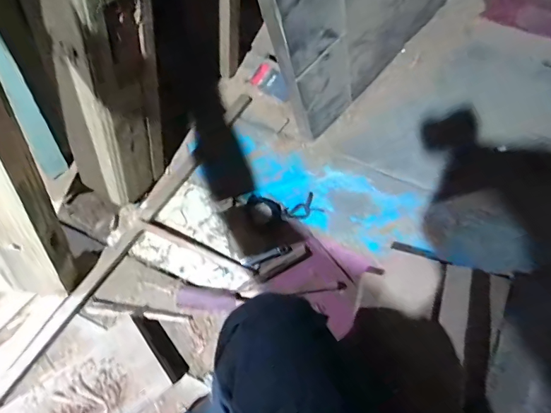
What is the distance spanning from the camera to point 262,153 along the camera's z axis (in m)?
0.80

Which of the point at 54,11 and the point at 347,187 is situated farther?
the point at 347,187

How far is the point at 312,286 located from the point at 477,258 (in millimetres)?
298

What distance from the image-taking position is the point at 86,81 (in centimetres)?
52.1

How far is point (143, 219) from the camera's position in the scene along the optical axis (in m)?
0.75

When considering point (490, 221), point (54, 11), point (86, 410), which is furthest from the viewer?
point (490, 221)

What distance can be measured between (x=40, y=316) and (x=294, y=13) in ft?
2.21

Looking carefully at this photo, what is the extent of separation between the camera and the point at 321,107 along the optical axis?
0.73 meters

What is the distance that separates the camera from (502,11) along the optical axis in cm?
85.8

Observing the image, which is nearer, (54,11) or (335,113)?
(54,11)

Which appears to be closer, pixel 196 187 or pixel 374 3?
pixel 374 3

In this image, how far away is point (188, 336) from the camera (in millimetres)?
710

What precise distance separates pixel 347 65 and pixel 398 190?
0.25 metres

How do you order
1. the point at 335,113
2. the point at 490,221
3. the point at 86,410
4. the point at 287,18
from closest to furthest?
the point at 287,18 < the point at 86,410 < the point at 490,221 < the point at 335,113

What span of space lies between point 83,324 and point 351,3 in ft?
2.33

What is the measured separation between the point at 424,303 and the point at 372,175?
0.869 feet

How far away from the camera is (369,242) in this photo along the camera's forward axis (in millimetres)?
728

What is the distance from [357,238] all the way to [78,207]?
1.801ft

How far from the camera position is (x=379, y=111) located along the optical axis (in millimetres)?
811

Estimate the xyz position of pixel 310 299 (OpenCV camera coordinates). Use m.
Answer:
(0.062, 0.165, 0.702)

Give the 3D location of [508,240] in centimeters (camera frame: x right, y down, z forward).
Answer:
(41.2, 5.9, 69.8)

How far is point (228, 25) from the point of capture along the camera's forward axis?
748 millimetres

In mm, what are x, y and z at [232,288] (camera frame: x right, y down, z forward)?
(-78, 150, 726)
